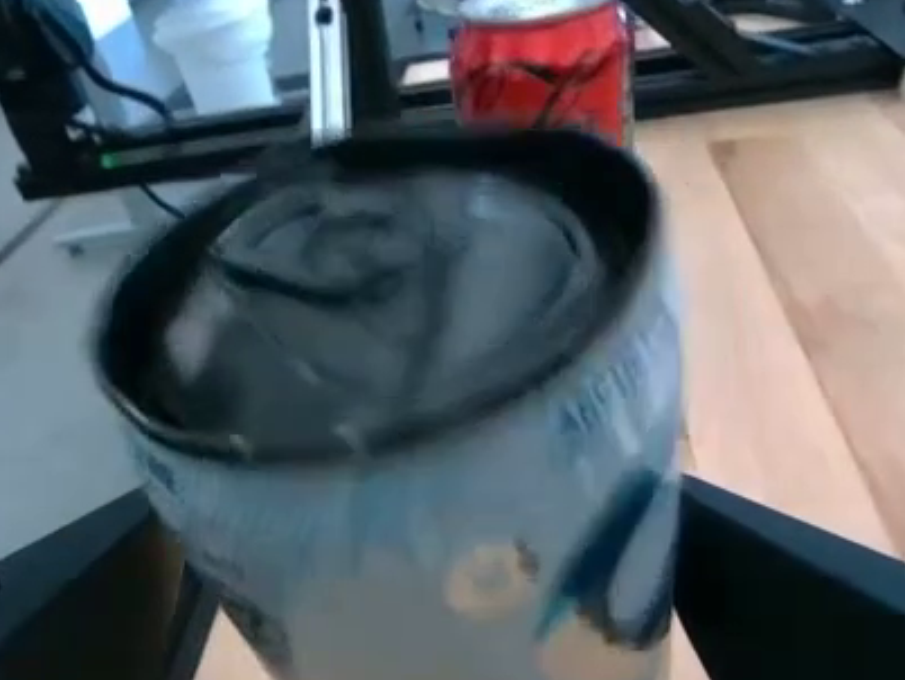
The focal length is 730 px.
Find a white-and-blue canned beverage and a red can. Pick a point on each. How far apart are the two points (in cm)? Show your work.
White-and-blue canned beverage: at (442, 480), depth ≈ 6.2 cm
Red can: at (541, 52), depth ≈ 24.1 cm
Offset across the image ≈ 12.8 cm
Depth offset = 24.1 - 6.2 = 17.9 cm
Total distance = sqrt(offset across the image^2 + depth offset^2) = sqrt(12.8^2 + 17.9^2) = 22.0 cm
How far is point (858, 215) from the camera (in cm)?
32.3
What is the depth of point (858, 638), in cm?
6.9
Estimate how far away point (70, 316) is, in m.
2.192
